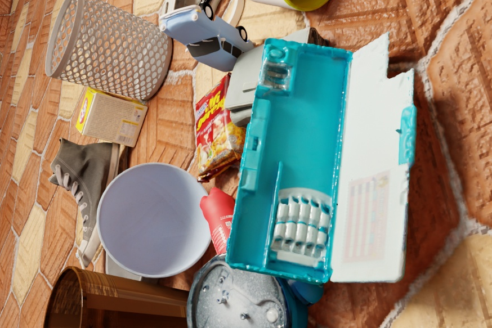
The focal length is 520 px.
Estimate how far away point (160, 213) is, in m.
0.646
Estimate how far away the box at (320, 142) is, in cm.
46.6
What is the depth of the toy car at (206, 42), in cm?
64.6
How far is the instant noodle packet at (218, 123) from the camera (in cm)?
68.8
